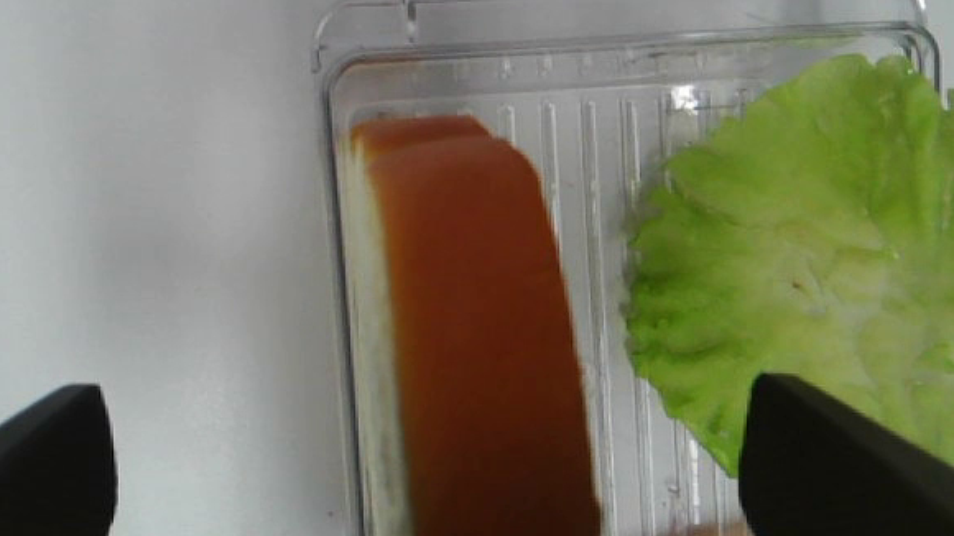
Prompt: From the camera's view, to reach the lettuce at pixel column 795, row 244, which way must the bread slice at pixel column 472, row 431 travel horizontally?
Response: right

Prompt: Is the lettuce at pixel column 795, row 244 farther from or closer to the camera than the bread slice at pixel column 472, row 431? State which.
Response: farther

Prompt: Regarding the picture, is the bread slice at pixel column 472, row 431 down or up from the lettuce at pixel column 795, row 244?
Response: down

